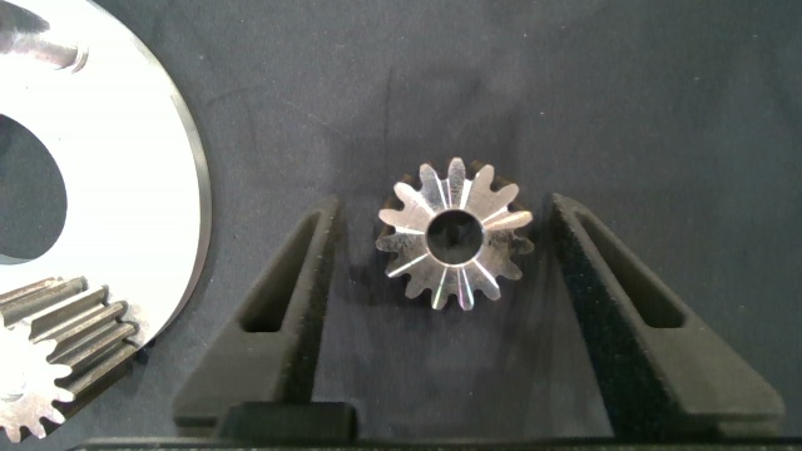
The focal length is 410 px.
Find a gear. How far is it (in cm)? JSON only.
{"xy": [455, 242], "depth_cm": 12.2}
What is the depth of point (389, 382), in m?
0.15
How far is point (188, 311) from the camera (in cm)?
14.5
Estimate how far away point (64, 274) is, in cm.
13.5
